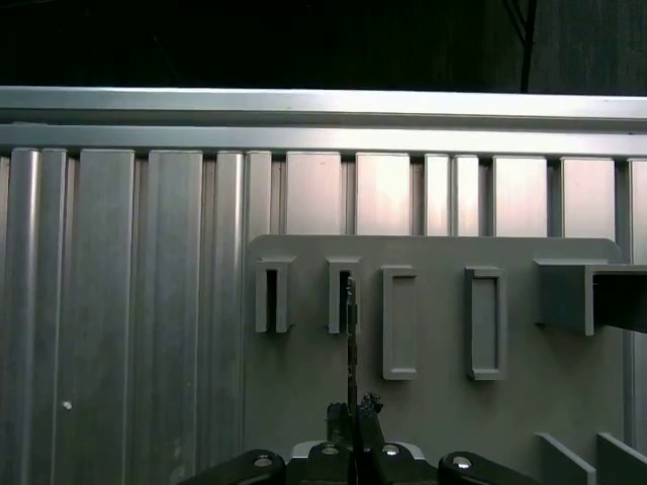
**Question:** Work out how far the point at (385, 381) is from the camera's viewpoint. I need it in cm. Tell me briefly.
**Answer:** 21.8 centimetres or so.

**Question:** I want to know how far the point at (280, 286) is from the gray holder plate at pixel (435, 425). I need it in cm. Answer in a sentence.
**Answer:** I get 11.5 centimetres.

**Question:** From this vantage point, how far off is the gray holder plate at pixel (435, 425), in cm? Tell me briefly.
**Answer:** Looks like 21.8 centimetres.

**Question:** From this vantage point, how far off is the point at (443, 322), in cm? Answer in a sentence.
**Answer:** It's roughly 21.9 centimetres from the lens.

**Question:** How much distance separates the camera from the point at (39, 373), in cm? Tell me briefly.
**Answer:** Close to 22.3 centimetres.

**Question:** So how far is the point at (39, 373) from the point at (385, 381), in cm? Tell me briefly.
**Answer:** Best guess: 19.4 centimetres.

